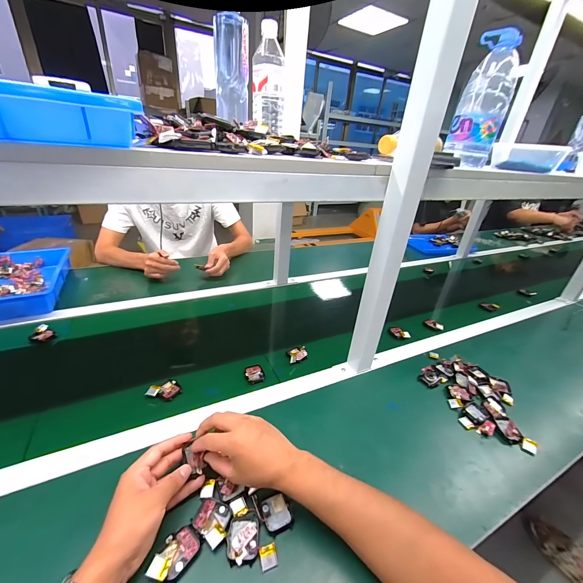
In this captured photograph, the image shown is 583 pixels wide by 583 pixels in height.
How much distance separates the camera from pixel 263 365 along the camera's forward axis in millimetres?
591

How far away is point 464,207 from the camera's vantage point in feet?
4.601

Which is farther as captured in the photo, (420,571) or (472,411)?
(472,411)

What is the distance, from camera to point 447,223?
60.10 inches

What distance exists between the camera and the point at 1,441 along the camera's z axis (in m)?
0.416

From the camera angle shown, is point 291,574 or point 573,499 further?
point 573,499

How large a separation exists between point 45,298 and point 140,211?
46.0 centimetres

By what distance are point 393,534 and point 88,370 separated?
1159 mm

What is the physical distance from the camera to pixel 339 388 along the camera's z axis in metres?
0.556

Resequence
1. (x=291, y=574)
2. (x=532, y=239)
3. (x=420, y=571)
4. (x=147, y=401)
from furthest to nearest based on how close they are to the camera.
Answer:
(x=532, y=239), (x=147, y=401), (x=291, y=574), (x=420, y=571)

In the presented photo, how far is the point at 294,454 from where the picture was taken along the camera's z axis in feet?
1.167

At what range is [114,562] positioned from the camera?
0.273 metres

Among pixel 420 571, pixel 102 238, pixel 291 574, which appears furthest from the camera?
pixel 102 238

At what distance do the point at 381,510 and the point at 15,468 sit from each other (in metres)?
0.488

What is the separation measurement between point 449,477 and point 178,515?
39.5 cm

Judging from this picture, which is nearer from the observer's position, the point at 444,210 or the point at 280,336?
the point at 280,336

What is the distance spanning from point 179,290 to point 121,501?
2.243 ft

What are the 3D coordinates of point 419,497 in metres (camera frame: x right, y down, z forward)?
(0.189, 0.303, 0.405)

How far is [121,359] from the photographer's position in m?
1.109

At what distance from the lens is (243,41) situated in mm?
485

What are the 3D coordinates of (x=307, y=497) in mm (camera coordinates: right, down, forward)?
(19, 247, 332)

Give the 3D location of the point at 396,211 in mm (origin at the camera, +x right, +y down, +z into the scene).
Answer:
(168, -129, 441)

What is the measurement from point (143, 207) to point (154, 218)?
5.3 cm
